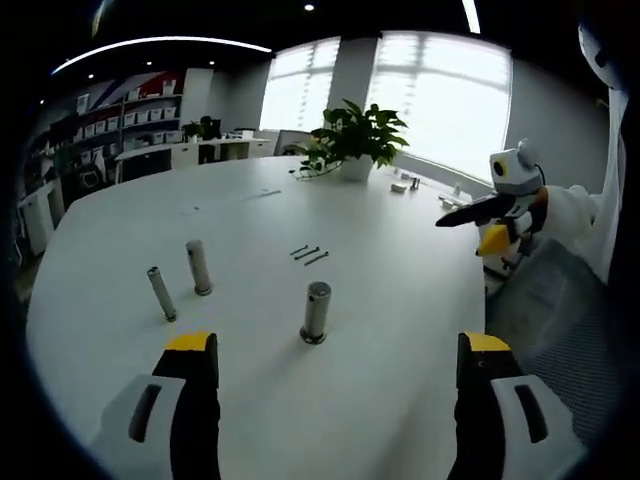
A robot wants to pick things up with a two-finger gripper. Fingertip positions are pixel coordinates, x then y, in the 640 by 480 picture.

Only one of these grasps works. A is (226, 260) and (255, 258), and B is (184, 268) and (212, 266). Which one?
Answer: B

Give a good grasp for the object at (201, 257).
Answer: [[182, 271], [215, 263]]

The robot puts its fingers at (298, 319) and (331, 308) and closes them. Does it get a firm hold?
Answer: Yes

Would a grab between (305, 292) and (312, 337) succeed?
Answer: Yes

